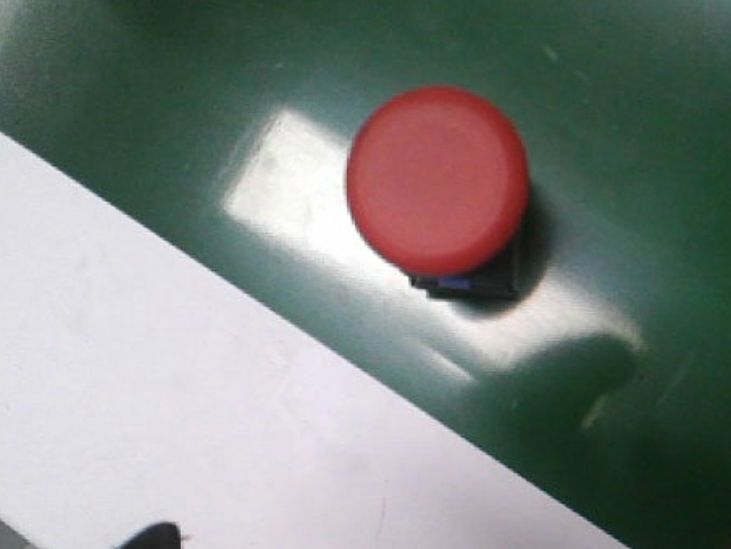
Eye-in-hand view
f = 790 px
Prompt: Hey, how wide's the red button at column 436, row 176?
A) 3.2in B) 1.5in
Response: B)

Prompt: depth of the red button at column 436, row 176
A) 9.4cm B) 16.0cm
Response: B)

